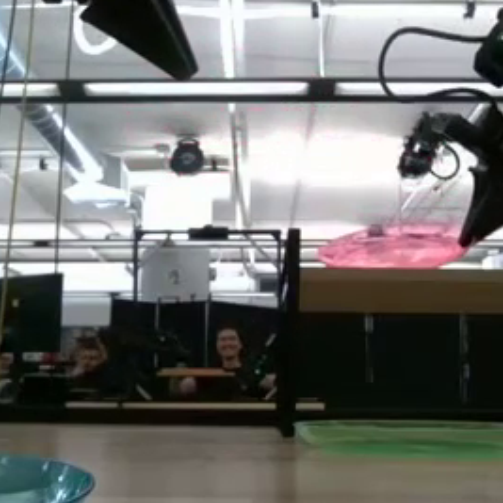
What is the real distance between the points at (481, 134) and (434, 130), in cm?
4.3
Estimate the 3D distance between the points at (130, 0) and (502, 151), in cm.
36.6
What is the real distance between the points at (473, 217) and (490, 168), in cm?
4.9
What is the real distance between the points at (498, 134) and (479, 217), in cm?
8.7
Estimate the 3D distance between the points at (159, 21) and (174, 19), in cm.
4.3
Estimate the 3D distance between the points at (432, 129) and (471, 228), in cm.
10.5
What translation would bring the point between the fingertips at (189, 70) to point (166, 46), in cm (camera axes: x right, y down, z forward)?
-1.3, -0.6, -2.7
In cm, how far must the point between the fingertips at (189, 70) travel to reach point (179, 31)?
3.1
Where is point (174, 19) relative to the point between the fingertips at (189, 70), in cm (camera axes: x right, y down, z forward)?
-1.1, -3.8, 0.0
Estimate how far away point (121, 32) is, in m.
0.419
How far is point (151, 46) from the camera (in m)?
0.426
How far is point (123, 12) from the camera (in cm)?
41.6
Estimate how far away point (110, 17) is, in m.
0.412
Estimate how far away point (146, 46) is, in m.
0.426
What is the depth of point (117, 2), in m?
0.414
